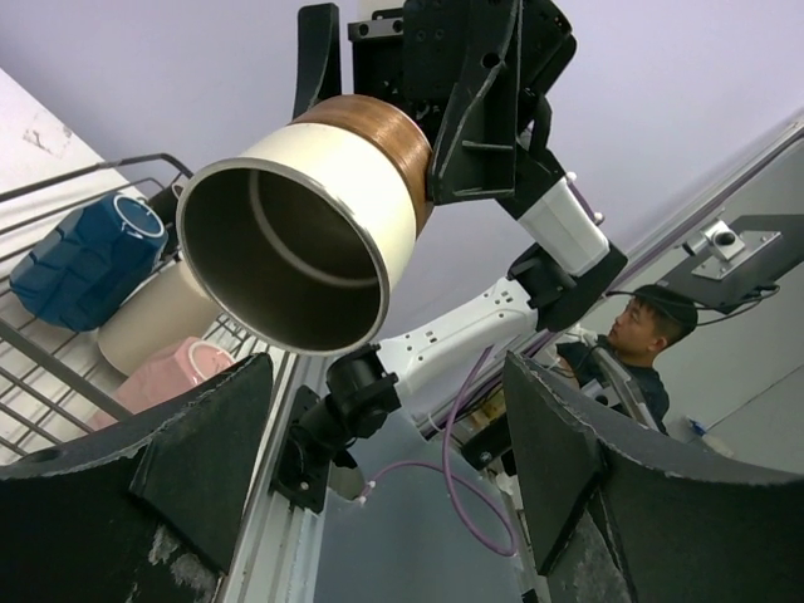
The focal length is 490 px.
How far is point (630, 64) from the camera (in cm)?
74.6
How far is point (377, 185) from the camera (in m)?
0.170
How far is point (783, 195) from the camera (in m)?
2.193
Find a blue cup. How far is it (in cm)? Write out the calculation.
Position in the image: (82, 270)
Edges: (39, 317), (144, 204)
Apparent span = √((144 − 39)² + (317 − 204)²) = 154 px
True span ≈ 12.8 cm
Depth = focal length × true span ÷ apparent span = 490 × 12.8 ÷ 154 = 40.7 cm
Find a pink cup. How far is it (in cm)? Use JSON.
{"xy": [180, 367], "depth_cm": 34.5}
